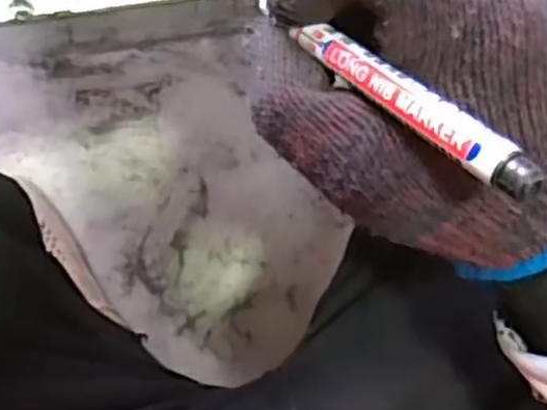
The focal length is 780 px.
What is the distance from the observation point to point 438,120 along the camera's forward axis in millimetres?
200

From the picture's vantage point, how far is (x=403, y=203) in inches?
8.96

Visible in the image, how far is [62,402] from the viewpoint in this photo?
12.56 inches

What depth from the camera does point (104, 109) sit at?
675 mm

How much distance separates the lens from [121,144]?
0.681 metres

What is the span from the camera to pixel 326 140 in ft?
0.744

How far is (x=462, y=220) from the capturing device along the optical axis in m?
0.230

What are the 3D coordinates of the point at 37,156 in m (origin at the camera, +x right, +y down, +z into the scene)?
(-0.207, -0.044, 0.670)

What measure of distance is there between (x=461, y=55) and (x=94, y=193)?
20.64 inches

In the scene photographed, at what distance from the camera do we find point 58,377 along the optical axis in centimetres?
32.2

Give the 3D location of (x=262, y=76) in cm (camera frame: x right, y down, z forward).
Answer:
(-0.4, -3.9, 23.3)

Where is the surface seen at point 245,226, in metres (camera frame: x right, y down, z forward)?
(-0.027, 0.018, 0.701)

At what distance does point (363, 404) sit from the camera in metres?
0.365
